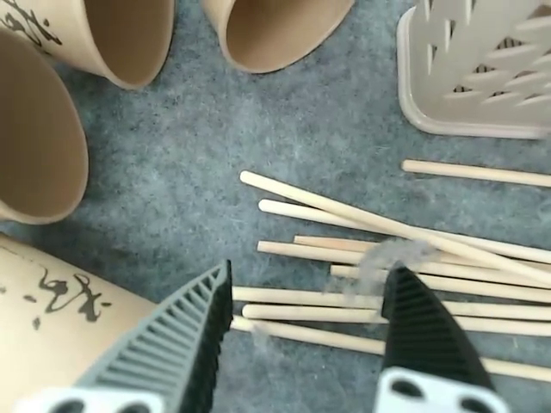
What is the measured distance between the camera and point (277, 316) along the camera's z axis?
0.526ft

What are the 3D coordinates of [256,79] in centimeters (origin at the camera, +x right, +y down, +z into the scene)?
(-0.5, -5.3, 16.6)

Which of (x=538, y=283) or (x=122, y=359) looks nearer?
(x=122, y=359)

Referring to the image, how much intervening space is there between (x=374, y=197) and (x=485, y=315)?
67 mm

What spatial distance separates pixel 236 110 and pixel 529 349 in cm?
16.1

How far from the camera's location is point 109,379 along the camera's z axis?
0.254ft

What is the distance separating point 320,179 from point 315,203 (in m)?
0.01

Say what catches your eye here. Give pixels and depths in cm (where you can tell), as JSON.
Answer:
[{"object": "cup", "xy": [52, 327]}, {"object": "chopsticks", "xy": [387, 227], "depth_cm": 16.0}]

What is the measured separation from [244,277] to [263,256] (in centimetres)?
1.2

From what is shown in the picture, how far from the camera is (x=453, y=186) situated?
6.66 inches

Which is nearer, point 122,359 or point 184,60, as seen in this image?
point 122,359

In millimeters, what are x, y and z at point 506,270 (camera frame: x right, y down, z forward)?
(98, 27, 161)

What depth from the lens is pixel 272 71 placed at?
16.7 cm

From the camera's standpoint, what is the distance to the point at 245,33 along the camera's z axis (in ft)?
0.52

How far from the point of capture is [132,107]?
0.16 meters

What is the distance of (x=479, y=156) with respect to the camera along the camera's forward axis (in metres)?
0.17

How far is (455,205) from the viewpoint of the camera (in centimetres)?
16.9
